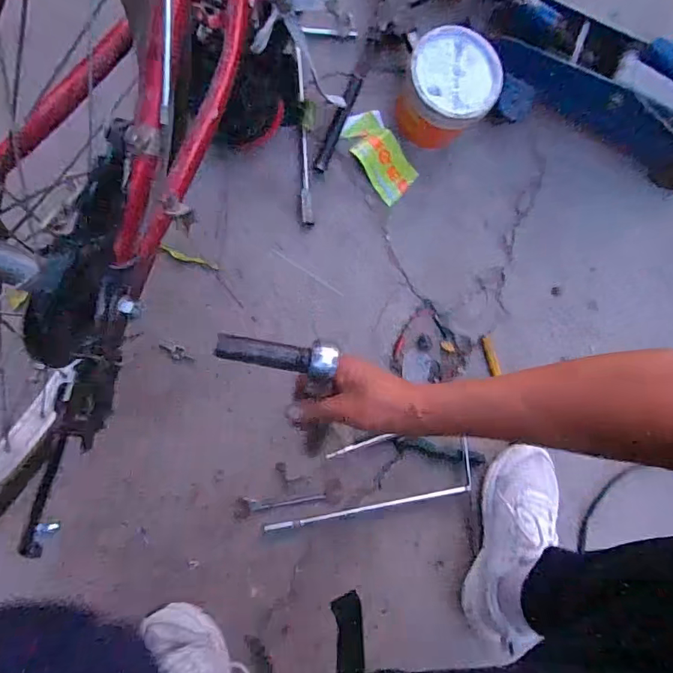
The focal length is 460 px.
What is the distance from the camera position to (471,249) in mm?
695

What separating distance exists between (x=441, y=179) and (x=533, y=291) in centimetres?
22.1

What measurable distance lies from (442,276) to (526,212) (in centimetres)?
17.1

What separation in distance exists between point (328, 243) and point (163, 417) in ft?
1.081

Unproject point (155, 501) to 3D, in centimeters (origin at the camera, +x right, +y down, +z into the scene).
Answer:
(-23.5, 21.4, 59.7)

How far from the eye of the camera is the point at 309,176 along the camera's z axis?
65.0 centimetres

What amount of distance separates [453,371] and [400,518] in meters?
0.228

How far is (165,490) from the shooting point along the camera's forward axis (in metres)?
0.605

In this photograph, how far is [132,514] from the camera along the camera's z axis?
58.1cm

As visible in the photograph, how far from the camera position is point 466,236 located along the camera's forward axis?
0.694 meters

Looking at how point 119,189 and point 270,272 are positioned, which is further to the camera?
point 270,272

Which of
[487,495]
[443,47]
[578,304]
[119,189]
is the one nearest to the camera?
[119,189]

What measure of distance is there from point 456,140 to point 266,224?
1.005ft

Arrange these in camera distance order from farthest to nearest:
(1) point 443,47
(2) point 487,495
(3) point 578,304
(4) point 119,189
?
(3) point 578,304 → (2) point 487,495 → (1) point 443,47 → (4) point 119,189

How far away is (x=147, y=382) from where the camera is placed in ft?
1.974

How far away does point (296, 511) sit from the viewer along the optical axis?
2.005 feet

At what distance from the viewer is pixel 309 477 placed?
2.030 ft

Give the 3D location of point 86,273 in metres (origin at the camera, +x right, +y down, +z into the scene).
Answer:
(-0.149, -0.038, 0.273)

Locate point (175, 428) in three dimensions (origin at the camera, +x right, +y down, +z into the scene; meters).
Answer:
(-0.216, 0.124, 0.617)

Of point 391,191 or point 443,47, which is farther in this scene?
point 391,191

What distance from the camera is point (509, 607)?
57.0 centimetres

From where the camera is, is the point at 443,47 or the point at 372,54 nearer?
the point at 443,47

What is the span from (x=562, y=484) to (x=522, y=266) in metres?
0.337
